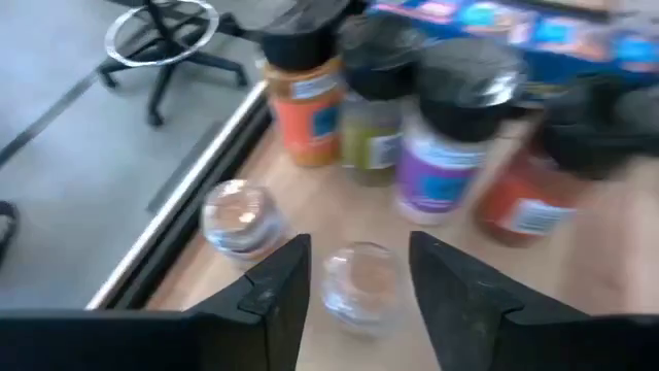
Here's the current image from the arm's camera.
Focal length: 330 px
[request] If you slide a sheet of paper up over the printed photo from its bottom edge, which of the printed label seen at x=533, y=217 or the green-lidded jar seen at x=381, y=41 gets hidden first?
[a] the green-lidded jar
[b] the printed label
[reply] [b]
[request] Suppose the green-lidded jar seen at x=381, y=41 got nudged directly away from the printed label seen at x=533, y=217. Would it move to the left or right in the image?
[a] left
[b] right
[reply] [a]
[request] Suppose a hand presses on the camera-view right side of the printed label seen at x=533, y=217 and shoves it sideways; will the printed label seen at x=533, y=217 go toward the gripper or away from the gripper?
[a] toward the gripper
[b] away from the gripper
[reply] [a]
